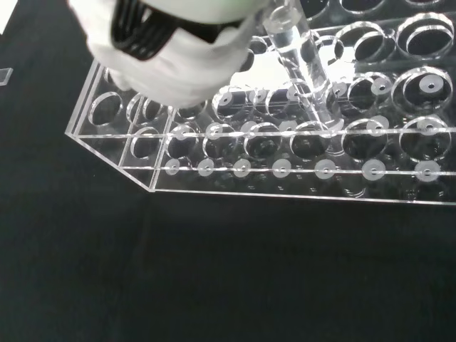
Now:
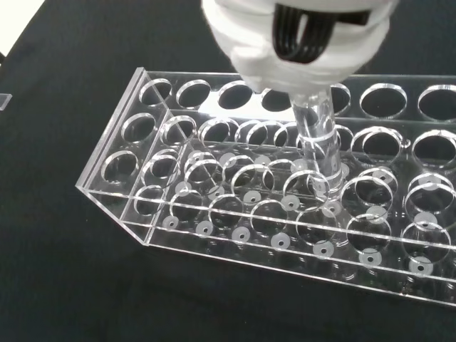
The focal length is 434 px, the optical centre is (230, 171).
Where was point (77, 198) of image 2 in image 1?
[83, 157]
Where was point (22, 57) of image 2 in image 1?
[17, 31]
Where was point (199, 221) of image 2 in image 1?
[200, 160]
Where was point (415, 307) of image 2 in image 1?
[424, 211]
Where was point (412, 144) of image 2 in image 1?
[396, 33]
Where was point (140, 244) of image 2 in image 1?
[146, 190]
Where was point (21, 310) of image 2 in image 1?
[43, 267]
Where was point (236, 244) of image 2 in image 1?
[238, 177]
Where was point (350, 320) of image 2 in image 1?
[358, 234]
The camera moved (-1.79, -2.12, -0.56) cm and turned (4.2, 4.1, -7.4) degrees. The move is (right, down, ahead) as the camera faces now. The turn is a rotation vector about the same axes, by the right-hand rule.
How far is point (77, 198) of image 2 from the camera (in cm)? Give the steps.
In image 1: (83, 157)
Lens distortion: small
Without the rotation = (83, 157) rotated by (-4.2, -4.1, 7.4) degrees = (49, 167)
Parallax in y = 167 - 198 = -31 px
Pixels from centre = 167 - 171 = -4 px
Depth = (focal length * move down - pixels from centre * move ahead) / parallax = (434 * (-2.12) - (-4) * (-0.56)) / (-31) = (-920.08 - 2.24) / (-31) = -922.32 / (-31) = 29.8 cm
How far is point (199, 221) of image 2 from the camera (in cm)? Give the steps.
In image 1: (200, 160)
Lens distortion: small
Without the rotation = (200, 160) rotated by (-4.2, -4.1, 7.4) degrees = (168, 186)
Parallax in y = 186 - 221 = -35 px
Pixels from centre = 186 - 171 = 15 px
Depth = (focal length * move down - pixels from centre * move ahead) / parallax = (434 * (-2.12) - 15 * (-0.56)) / (-35) = (-920.08 - (-8.4)) / (-35) = -911.68 / (-35) = 26.0 cm
